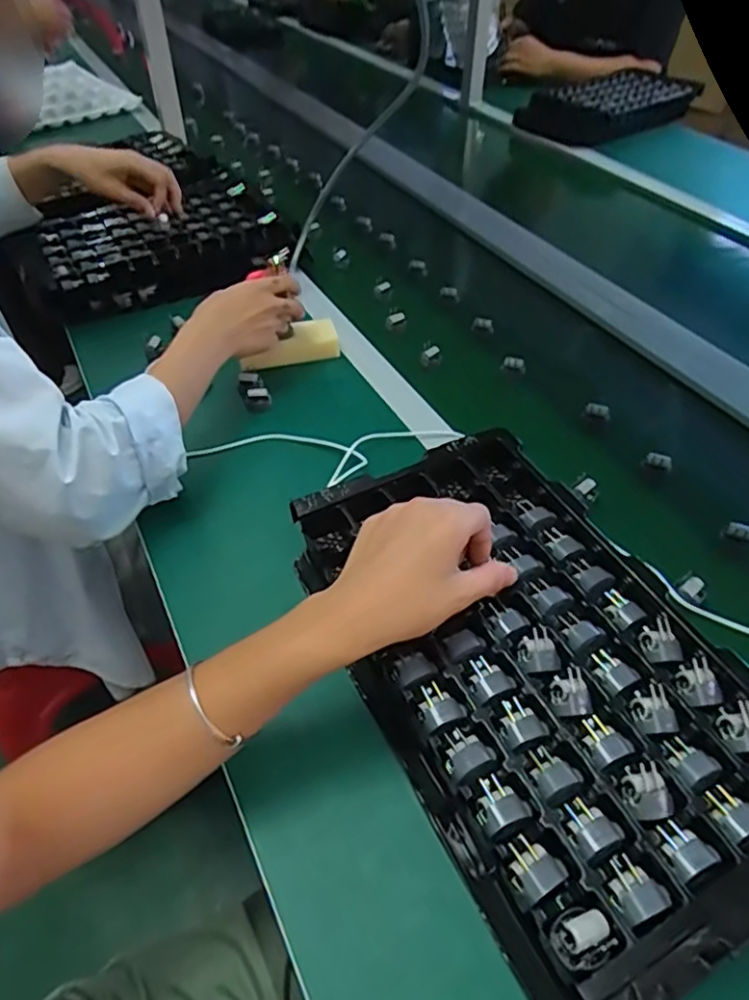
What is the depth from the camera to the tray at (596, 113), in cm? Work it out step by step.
Edges: (514, 126), (702, 84)
Physical span across the line of sight ≈ 39.4 cm
Span in pixels = √((702 - 514)² + (126 - 84)²) = 193 px
Focal length ≈ 630 px
Depth = focal length × physical span / span in pixels = 630 × 39.4 / 193 = 128.6 cm
